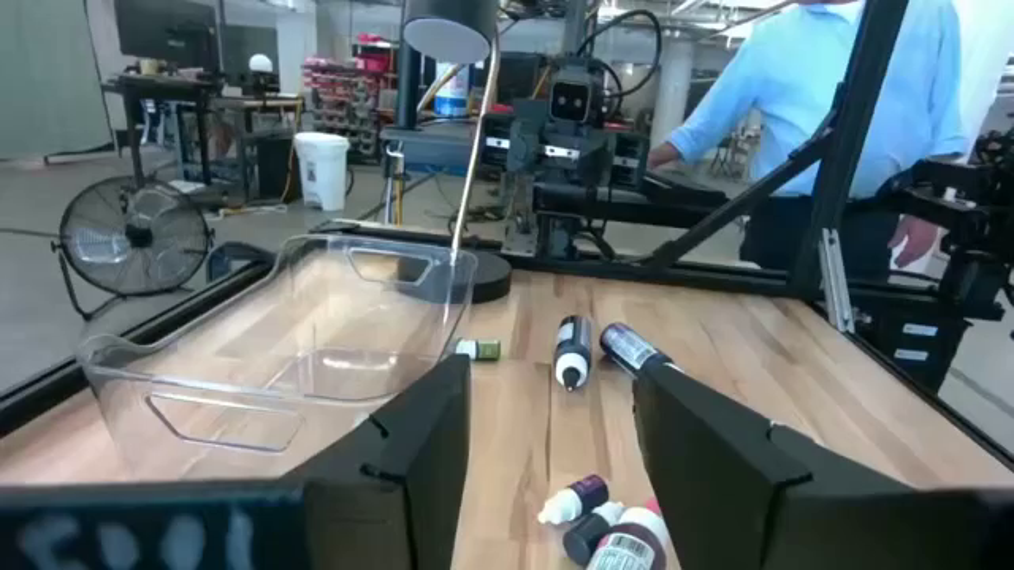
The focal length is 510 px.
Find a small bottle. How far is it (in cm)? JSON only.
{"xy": [582, 496], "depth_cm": 31.1}
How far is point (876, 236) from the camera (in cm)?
82.6
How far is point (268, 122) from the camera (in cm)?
382.7
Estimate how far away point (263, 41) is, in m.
3.755
